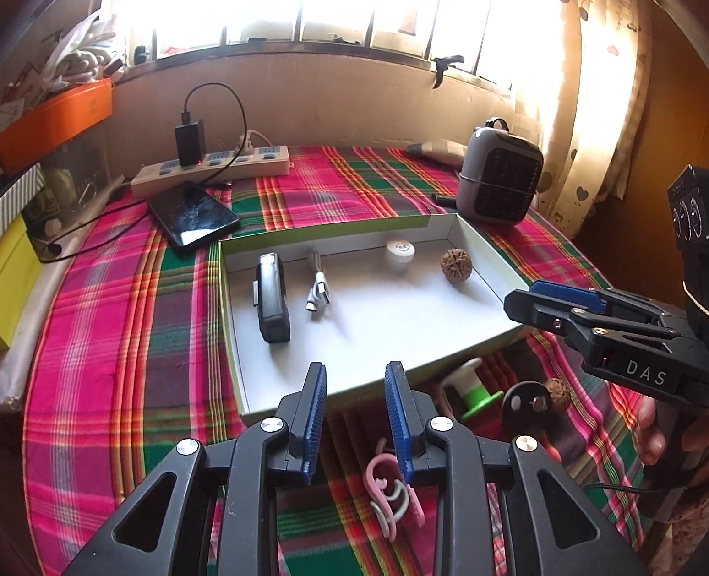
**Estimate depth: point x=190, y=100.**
373 mm

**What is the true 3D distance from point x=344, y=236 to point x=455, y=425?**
204 mm

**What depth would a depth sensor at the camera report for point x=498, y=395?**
147 mm

